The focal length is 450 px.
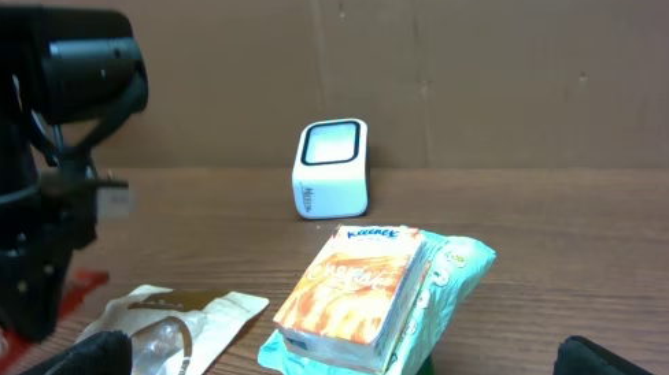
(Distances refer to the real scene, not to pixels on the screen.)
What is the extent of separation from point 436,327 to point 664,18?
1.501 ft

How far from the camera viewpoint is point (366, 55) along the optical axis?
0.611 m

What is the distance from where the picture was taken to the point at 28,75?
25.2 centimetres

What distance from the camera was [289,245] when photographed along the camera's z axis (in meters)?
0.506

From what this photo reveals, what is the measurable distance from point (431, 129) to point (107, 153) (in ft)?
2.191

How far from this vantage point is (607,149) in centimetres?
54.3

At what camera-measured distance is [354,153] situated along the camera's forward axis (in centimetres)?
54.6

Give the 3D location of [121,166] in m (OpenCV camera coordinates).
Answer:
(-0.433, -0.043, 0.914)

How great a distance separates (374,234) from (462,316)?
16.5 cm

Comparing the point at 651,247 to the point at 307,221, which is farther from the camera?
the point at 307,221

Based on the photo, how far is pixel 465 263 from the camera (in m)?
0.246

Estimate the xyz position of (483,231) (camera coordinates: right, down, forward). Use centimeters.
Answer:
(15.7, 4.7, 46.5)

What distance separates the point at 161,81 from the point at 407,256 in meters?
0.684

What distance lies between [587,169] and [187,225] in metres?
0.528

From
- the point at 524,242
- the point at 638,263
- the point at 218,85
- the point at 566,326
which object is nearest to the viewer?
the point at 566,326

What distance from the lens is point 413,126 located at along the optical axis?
2.066 ft

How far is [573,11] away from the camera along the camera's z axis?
1.620 feet

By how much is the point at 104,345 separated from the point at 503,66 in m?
0.557

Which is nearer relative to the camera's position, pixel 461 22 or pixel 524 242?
pixel 524 242

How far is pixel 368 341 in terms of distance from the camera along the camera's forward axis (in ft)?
0.605

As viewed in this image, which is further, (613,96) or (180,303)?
(613,96)

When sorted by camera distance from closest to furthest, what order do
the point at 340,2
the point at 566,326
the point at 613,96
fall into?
1. the point at 566,326
2. the point at 613,96
3. the point at 340,2

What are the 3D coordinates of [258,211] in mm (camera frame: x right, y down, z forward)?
(-101, 32, 600)
